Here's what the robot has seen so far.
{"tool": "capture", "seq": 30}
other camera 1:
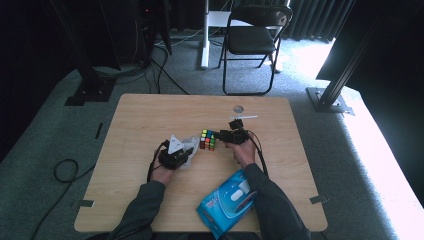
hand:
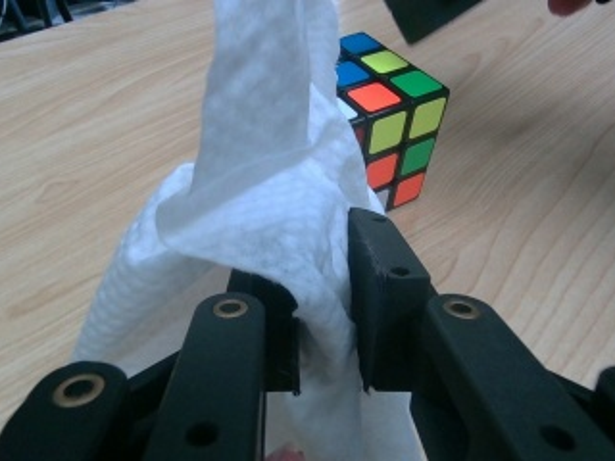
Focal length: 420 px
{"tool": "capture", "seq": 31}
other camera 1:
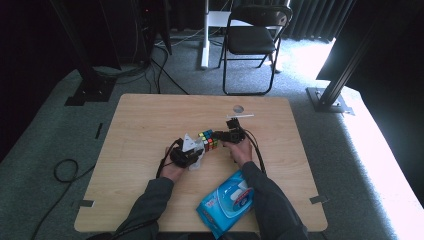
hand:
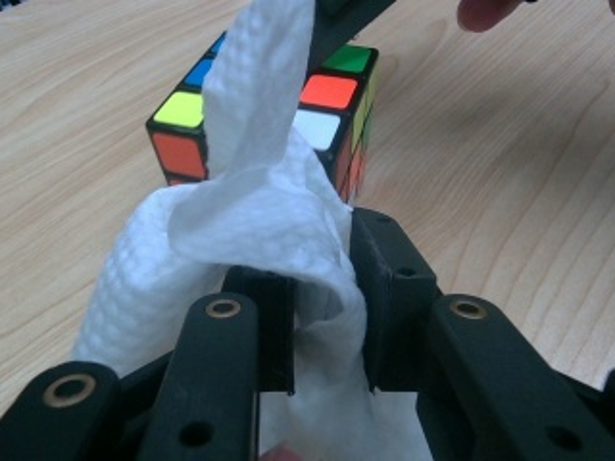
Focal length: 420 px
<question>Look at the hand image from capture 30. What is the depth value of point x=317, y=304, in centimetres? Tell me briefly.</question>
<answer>8.1 cm or so.</answer>
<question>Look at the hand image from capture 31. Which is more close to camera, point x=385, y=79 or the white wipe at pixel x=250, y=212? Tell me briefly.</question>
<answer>The white wipe at pixel x=250, y=212 is the nearer one.</answer>
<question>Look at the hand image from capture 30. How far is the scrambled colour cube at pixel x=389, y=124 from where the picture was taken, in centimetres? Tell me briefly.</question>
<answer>15.0 cm from the camera.</answer>
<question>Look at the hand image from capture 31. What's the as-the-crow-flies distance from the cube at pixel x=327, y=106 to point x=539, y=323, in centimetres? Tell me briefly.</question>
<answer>Roughly 9.8 cm.</answer>
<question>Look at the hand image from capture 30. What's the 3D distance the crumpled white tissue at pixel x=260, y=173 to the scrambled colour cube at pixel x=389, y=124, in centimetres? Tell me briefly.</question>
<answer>approx 7.6 cm</answer>
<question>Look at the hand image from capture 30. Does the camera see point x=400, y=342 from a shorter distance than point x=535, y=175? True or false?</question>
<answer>True</answer>
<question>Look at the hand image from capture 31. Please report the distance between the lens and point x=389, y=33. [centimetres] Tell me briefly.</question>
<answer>Depth: 24.8 cm.</answer>
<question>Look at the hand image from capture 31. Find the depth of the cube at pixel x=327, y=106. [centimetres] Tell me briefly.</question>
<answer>I'd say 10.9 cm.</answer>
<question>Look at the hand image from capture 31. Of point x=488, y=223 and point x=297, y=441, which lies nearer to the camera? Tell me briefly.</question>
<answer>The nearer one is point x=297, y=441.</answer>
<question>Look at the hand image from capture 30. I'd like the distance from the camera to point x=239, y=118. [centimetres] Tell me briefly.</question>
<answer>It's 8.2 cm away.</answer>
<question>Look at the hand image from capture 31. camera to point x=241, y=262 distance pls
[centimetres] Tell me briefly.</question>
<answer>Depth: 8.2 cm.</answer>
